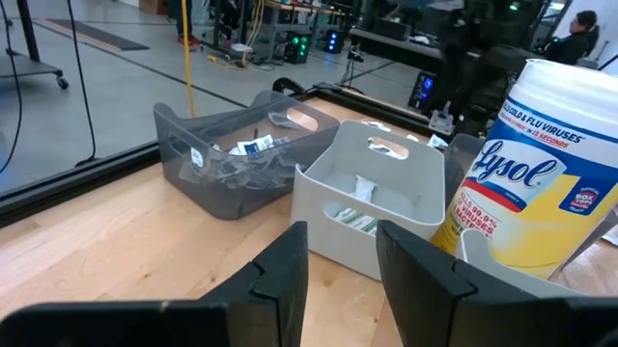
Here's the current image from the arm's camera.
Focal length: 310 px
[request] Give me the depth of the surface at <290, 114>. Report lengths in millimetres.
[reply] Its depth is about 456 millimetres.
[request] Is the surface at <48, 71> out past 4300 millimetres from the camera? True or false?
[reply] false
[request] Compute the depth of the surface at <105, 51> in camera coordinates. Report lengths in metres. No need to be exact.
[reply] Roughly 3.14 metres from the viewpoint.
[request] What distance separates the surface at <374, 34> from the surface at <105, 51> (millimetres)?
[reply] Best guess: 3186 millimetres.
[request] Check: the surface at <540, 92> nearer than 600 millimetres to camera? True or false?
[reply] true
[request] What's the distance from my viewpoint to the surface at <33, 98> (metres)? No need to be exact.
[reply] Approximately 2.04 metres.
